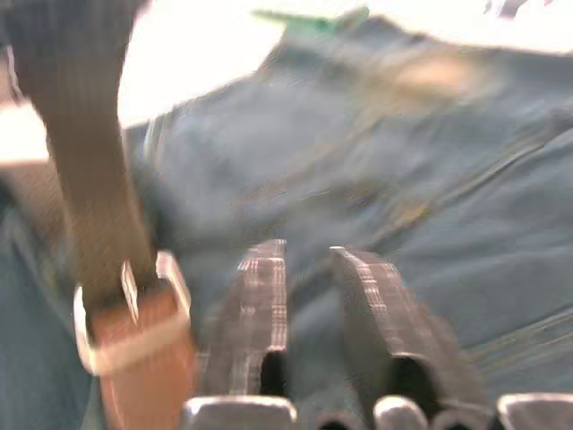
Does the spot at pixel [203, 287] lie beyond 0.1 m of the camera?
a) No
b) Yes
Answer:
b
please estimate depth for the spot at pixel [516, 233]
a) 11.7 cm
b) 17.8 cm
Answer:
b
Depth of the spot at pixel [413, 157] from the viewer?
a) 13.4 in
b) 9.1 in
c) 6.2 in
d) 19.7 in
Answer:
b
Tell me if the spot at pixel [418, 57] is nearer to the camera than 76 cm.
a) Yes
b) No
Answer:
a
